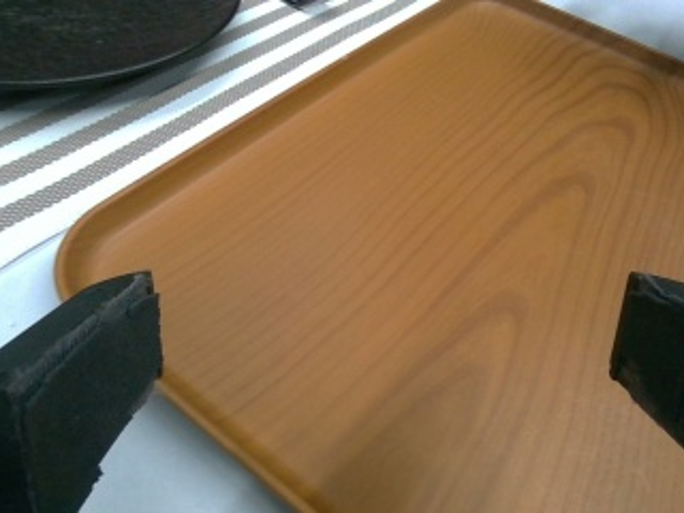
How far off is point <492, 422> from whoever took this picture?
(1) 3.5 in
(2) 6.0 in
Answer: 2
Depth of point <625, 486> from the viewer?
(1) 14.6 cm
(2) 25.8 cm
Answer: 1
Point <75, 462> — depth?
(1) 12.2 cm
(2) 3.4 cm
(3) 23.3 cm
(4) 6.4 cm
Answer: 4
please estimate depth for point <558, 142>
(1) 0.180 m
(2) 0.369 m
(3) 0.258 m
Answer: 3
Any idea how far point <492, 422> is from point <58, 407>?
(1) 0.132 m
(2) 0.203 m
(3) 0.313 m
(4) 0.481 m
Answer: 1
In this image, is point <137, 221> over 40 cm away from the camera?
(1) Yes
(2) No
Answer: 2
